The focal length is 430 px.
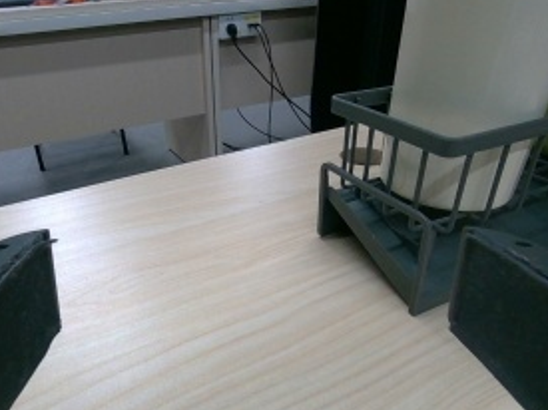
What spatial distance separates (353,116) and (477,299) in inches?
7.14

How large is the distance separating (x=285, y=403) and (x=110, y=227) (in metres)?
0.202

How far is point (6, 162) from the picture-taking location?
2.019 meters

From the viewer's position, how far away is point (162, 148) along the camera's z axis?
220.3 cm

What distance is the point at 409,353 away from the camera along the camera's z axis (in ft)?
0.744

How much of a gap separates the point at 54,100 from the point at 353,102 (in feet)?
4.418

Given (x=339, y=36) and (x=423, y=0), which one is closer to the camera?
(x=423, y=0)

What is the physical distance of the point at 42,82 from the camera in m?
1.305

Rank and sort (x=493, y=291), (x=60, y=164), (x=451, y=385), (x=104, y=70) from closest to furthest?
(x=493, y=291) < (x=451, y=385) < (x=104, y=70) < (x=60, y=164)

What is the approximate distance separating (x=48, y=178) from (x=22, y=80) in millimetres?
705

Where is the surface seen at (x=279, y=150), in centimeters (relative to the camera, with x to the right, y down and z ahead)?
(0.5, -6.0, 47.9)

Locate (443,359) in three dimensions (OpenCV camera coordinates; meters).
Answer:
(0.083, 0.077, 0.225)

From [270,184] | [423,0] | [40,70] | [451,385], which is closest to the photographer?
[451,385]

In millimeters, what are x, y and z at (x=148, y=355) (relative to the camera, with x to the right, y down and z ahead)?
(-65, 78, 217)

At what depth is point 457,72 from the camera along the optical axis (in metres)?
0.230

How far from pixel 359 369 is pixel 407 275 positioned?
0.204ft

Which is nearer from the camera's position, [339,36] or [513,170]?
[513,170]

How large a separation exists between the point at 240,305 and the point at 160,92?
141.8 centimetres

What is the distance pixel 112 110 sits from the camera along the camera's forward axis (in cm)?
146.8

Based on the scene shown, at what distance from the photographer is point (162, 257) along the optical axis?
0.964ft

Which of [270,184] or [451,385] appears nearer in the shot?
[451,385]

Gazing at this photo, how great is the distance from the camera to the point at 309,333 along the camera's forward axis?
0.776 feet

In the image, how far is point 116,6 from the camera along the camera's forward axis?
1.331 m
